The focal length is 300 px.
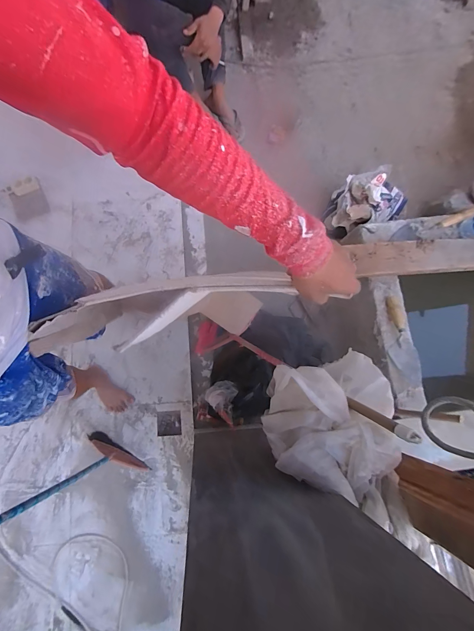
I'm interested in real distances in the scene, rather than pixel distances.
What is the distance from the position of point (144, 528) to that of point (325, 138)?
1.991 meters

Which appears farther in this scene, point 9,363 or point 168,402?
point 168,402

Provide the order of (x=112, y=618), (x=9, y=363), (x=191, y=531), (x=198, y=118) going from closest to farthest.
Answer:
(x=198, y=118) → (x=191, y=531) → (x=9, y=363) → (x=112, y=618)

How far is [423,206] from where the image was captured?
5.428 ft

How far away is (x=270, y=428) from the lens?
58.8 centimetres

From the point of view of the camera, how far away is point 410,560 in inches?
12.71

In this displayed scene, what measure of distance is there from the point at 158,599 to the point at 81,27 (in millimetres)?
1542

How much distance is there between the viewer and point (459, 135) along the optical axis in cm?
173.0

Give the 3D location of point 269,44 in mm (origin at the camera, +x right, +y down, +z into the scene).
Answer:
(152, -1440, 1711)

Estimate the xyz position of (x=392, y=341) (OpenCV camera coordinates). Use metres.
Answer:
(0.520, 0.097, 1.091)

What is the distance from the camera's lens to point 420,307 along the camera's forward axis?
2138 mm

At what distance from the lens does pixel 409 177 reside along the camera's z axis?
168.9 centimetres

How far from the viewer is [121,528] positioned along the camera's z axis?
1085 mm

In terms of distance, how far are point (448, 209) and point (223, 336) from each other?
114.2 cm

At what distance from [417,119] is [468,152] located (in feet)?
1.007

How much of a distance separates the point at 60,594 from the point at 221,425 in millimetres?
861

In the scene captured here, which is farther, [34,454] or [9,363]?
[34,454]

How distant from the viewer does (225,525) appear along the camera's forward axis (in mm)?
423

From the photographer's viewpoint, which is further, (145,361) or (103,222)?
(103,222)

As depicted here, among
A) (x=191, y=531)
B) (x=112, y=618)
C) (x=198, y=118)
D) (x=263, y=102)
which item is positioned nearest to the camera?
(x=198, y=118)

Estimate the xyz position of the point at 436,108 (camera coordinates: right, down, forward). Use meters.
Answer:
(1.027, -1.073, 1.759)

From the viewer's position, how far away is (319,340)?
4.255 feet

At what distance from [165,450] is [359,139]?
177.6cm
